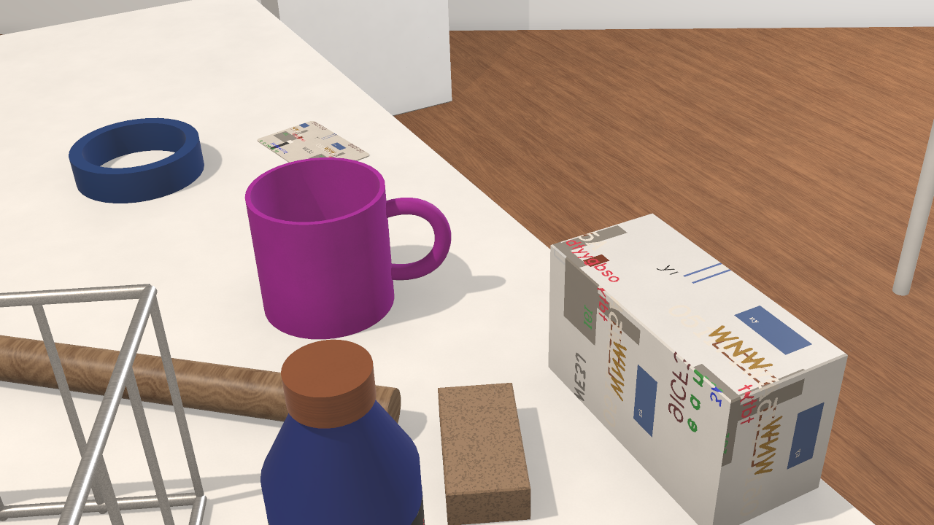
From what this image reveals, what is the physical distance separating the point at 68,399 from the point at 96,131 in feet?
1.292

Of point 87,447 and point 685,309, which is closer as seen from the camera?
point 87,447

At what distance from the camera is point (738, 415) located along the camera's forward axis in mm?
414

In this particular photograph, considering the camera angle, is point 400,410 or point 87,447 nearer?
point 87,447

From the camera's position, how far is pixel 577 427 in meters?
0.516

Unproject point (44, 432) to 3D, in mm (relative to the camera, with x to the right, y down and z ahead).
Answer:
(-221, 89, 525)

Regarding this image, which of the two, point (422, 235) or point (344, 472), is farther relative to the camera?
point (422, 235)

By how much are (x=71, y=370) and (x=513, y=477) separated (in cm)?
24.7

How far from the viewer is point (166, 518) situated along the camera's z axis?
0.415 meters

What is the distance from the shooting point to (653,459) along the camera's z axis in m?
0.478

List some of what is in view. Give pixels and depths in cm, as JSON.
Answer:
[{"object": "box", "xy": [483, 455], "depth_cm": 47.1}, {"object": "card", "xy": [311, 144], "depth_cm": 80.1}]

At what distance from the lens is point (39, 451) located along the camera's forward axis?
0.513m

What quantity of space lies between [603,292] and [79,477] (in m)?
0.252

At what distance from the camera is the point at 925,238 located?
75.94 inches

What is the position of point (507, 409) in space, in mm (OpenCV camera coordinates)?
(20, 73, 498)

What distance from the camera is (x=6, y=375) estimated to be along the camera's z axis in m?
0.546

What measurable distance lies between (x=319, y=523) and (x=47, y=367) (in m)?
0.275

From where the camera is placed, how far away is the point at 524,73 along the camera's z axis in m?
2.675
